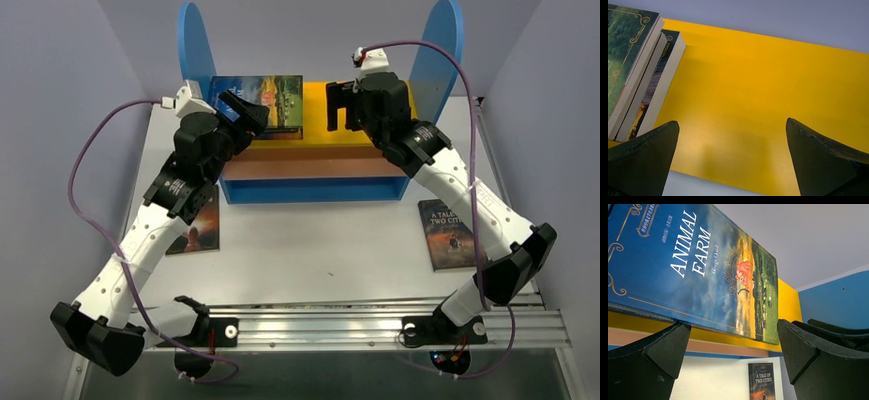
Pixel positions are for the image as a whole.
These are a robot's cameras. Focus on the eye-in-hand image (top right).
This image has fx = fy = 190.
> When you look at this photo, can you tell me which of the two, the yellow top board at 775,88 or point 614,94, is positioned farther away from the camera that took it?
Looking at the yellow top board at 775,88 and point 614,94, the one further back is the yellow top board at 775,88.
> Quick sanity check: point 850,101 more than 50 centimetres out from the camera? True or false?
false
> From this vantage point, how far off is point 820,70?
Point 820,70 lies at roughly 24.0 centimetres from the camera.
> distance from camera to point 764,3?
The distance between the lens and point 764,3 is 35.1 centimetres.
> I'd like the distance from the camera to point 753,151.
The camera is separated from point 753,151 by 20.5 centimetres.
